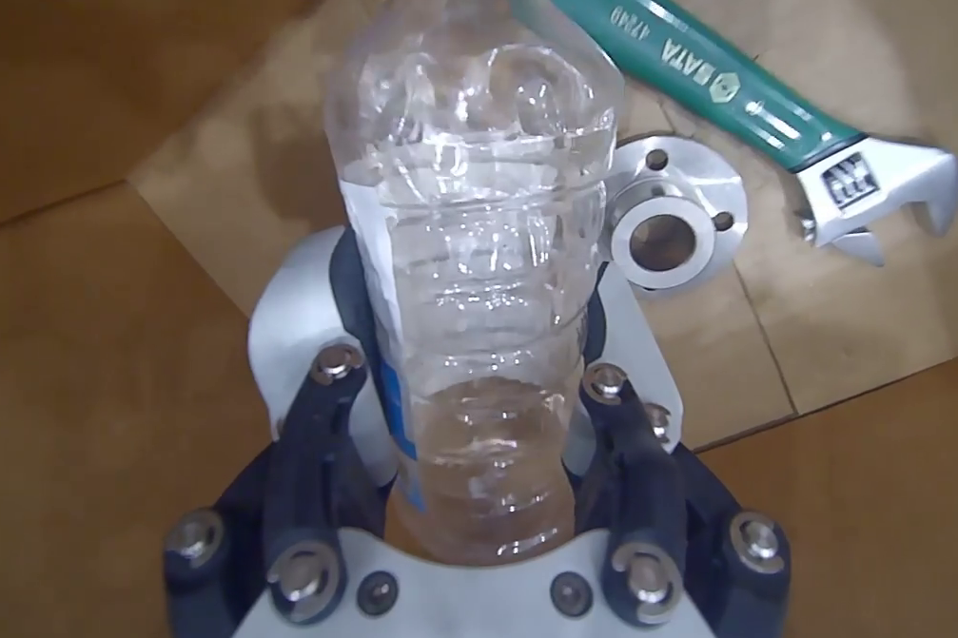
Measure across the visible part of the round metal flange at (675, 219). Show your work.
Physical size ≈ 5.3 cm
Opposite edges: (675, 136), (675, 292)
Size in pixels = 292 - 136 = 156 px
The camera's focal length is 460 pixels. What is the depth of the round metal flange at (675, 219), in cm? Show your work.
Distance from the camera = focal length * physical size / size in pixels = 460 * 5.3 / 156 = 15.6 cm
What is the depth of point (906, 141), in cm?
13.0
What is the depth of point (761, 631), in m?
0.061
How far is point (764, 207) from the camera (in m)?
0.146
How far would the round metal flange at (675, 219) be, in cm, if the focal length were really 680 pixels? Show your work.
Distance from the camera = focal length * physical size / size in pixels = 680 * 5.3 / 156 = 23.1 cm
